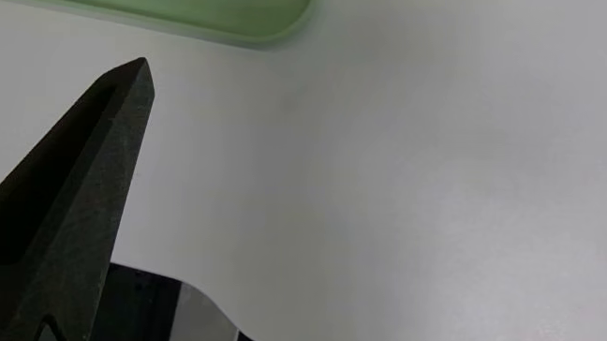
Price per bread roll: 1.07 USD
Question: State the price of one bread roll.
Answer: One bread roll costs 1.07 USD.

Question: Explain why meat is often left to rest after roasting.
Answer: Resting lets the juices settle back through the meat, so less of them run out when it is cut.

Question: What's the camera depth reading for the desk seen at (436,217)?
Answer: Approximately 0.334 metres.

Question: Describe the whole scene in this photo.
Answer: A plain, pale surface fills most of the view, with part of a green object with rounded corners at the top edge. A dark, pointed gripper finger reaches in from the left, and a black and grey shape sits at the bottom left.

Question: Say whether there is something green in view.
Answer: Yes, there is something green in view.

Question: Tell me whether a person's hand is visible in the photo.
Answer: No, there is no hand visible in the photo.

